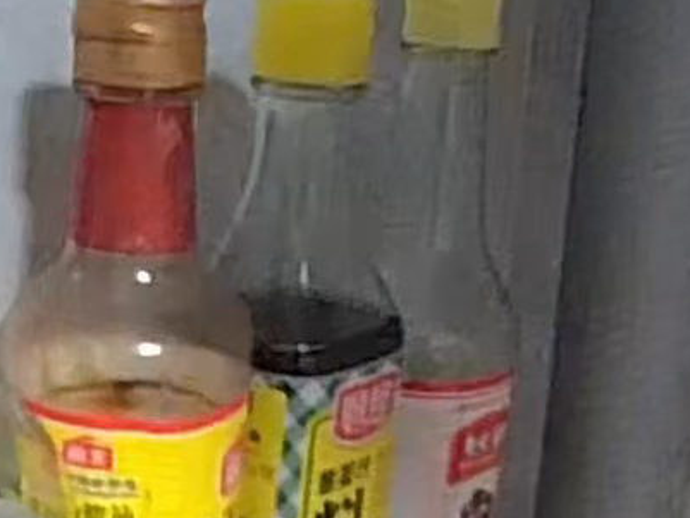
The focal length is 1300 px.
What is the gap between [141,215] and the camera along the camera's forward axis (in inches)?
12.25

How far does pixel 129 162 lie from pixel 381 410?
120 millimetres

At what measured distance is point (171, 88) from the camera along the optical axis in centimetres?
30.7

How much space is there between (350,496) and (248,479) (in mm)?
34

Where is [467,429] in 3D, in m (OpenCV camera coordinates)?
(0.039, 0.055, 0.420)

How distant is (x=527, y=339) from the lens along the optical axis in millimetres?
506

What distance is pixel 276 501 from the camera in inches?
14.33

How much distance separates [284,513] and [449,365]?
9.1cm

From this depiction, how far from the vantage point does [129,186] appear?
30.9 cm

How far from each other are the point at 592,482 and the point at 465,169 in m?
0.153

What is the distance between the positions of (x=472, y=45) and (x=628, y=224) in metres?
0.113

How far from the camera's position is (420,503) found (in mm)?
419

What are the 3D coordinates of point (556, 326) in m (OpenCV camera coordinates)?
(0.079, 0.026, 0.503)

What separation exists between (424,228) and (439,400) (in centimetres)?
5.6

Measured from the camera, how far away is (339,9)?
36.2 centimetres

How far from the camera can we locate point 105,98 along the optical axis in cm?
30.4

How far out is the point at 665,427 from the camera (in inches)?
19.52

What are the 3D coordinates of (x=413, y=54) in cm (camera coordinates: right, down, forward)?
(2.1, -6.3, 41.5)

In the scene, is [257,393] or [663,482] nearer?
[257,393]
